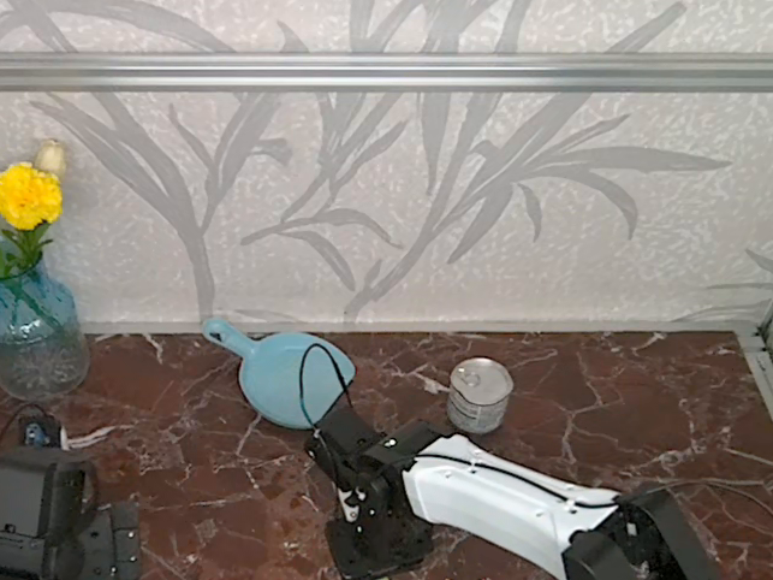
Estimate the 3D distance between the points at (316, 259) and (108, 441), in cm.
36.5
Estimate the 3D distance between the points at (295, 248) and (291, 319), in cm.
11.8
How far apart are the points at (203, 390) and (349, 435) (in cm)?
38.6
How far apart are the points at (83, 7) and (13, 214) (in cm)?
22.9
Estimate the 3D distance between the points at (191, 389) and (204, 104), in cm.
36.2
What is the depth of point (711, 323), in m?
1.27
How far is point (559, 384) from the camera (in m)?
1.18
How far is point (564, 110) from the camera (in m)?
1.03
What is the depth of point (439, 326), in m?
1.26
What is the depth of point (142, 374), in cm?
118.9
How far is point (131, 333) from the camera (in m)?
1.23
